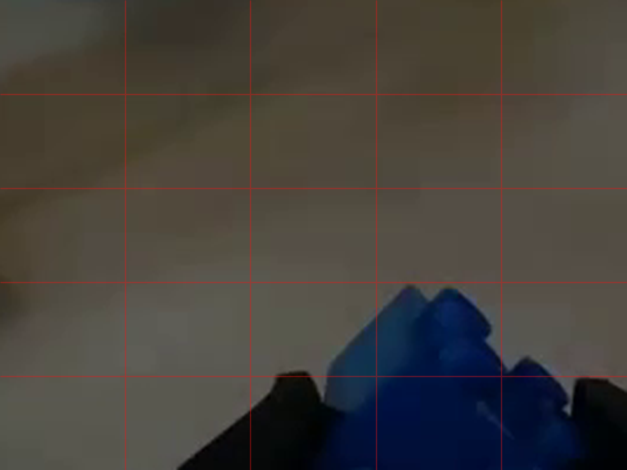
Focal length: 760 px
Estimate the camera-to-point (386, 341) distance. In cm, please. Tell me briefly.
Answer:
9.9cm or so.
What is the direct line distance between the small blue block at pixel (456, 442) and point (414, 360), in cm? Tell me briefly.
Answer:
approx 1.2cm
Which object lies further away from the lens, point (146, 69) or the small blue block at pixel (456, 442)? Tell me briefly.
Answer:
It would be point (146, 69).
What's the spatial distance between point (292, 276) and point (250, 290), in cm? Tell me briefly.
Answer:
Looks like 1.1cm.
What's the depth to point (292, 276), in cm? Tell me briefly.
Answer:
17.7cm, roughly.
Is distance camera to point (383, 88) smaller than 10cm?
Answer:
No.
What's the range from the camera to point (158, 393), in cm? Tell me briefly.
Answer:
I'd say 18.7cm.
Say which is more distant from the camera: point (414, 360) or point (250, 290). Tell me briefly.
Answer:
Looks like point (250, 290).
